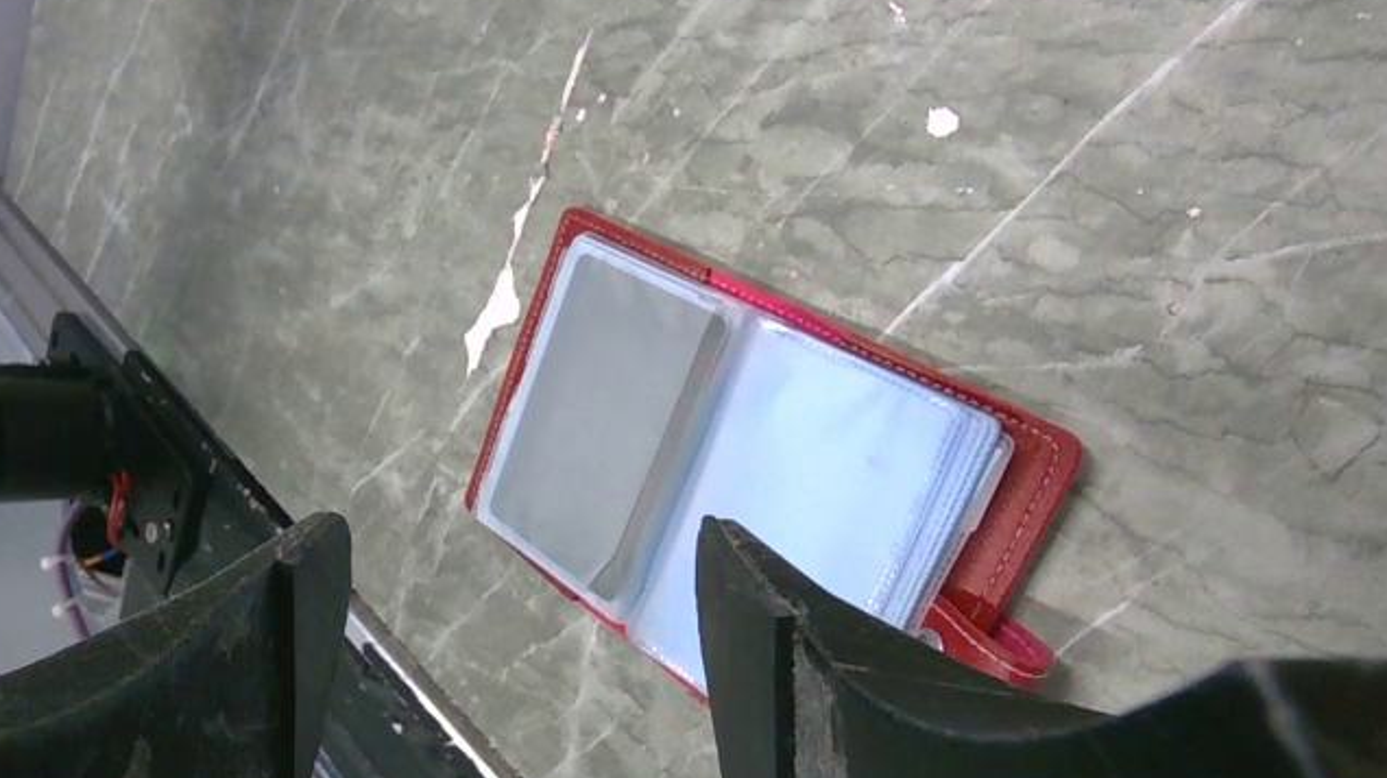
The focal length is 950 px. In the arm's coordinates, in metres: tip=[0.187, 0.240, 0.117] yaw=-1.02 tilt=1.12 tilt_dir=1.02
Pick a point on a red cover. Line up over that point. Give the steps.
Red cover: at (986, 639)
Going straight down, the gripper lands at: (821, 513)
Gap right in the picture ~ 0.038 m
Gap up in the picture ~ -0.024 m
Picture right, in the arm's axes = (cos(yaw), sin(yaw)) = (cos(-1.02), sin(-1.02)) = (0.523, -0.852)
Picture up, in the arm's axes = (-sin(yaw), cos(yaw)) = (0.852, 0.523)
Move = gap right * picture right + gap up * picture up = 0.038 * (0.523, -0.852) + (-0.024) * (0.852, 0.523) = (-0.001, -0.045) m
New position = tip + move = (0.187, 0.240) + (-0.001, -0.045) = (0.186, 0.195) m
Length of the move = sqrt((-0.001)**2 + (-0.045)**2) = 0.045 m
Lined up before moving (within 0.02 m)? 0.045 >= 0.02, so no
